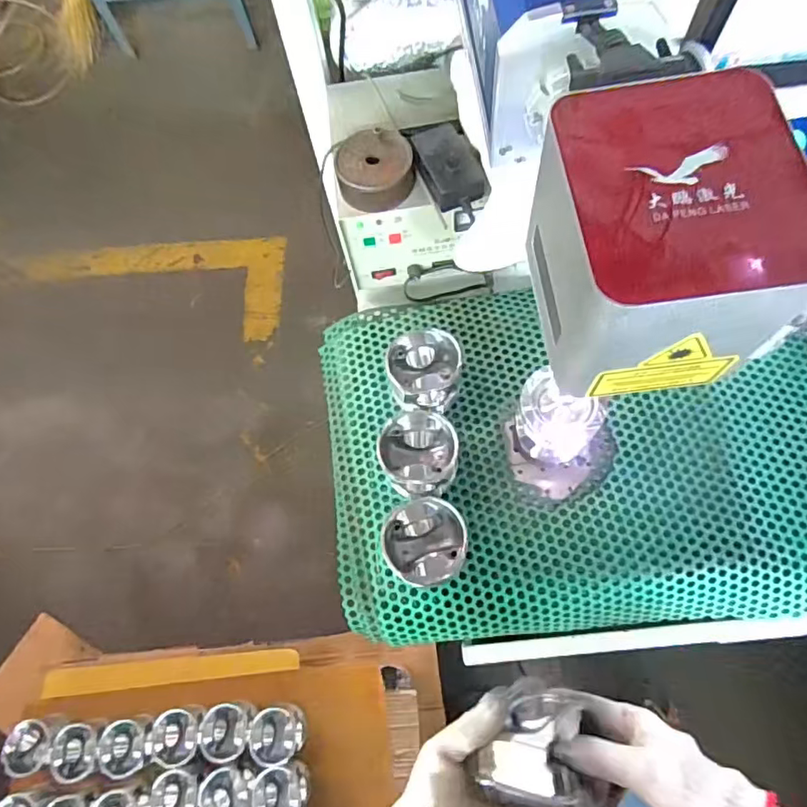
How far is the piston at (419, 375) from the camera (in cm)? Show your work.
Opposite edges: (424, 328), (425, 410)
Real span: about 9.0 cm
Span in pixels = sqrt((425 - 424)^2 + (410 - 328)^2) = 82 px
Focal length: about 550 px
Distance = focal length * real span / span in pixels = 550 * 9.0 / 82 = 60.4 cm
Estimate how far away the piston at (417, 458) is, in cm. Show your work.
Opposite edges: (416, 409), (416, 496)
Real span: about 9.1 cm
Span in pixels = 496 - 409 = 87 px
Distance = focal length * real span / span in pixels = 550 * 9.1 / 87 = 57.5 cm
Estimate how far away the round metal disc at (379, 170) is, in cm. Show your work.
Opposite edges: (374, 127), (374, 213)
Real span: about 9.0 cm
Span in pixels = 213 - 127 = 86 px
Distance = focal length * real span / span in pixels = 550 * 9.0 / 86 = 57.6 cm
